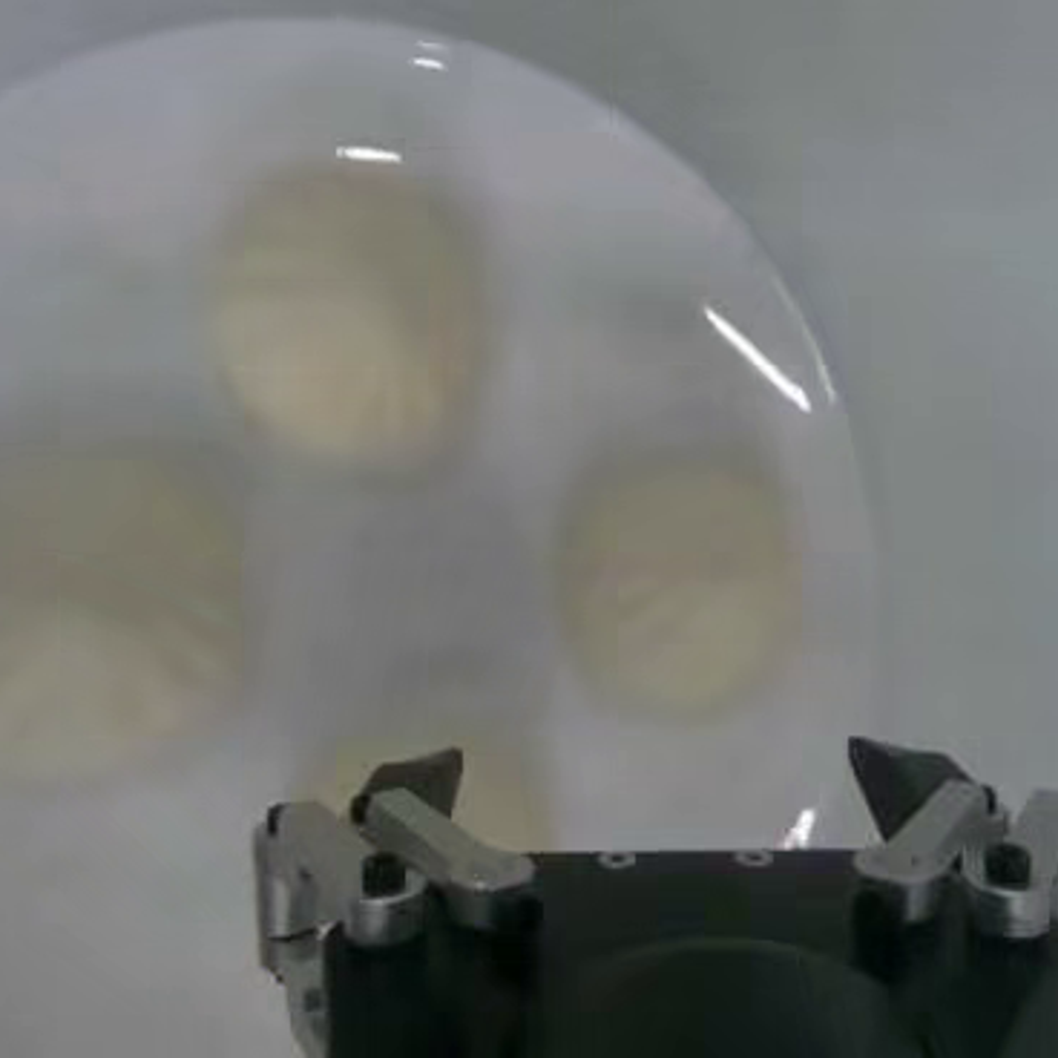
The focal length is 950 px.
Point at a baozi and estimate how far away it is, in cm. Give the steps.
Location: (682, 582)
Opposite edges: (678, 464), (678, 708)
Apparent span = 708 − 464 = 244 px
Real span ≈ 8.1 cm
Depth = focal length × real span ÷ apparent span = 950 × 8.1 ÷ 244 = 31.5 cm
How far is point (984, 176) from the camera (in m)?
0.390
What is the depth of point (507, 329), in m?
0.295
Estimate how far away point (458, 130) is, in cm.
27.7
